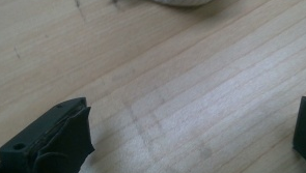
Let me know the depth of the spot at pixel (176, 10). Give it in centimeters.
About 13.2 centimeters from the camera.

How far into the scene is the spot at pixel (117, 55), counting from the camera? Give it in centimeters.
Maybe 12.5 centimeters.

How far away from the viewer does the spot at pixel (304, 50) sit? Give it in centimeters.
That's 11.2 centimeters.

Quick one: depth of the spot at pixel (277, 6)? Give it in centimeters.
About 12.5 centimeters from the camera.

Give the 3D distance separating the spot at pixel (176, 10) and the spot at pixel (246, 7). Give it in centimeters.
The distance is about 4.0 centimeters.

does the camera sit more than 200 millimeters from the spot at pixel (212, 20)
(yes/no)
No

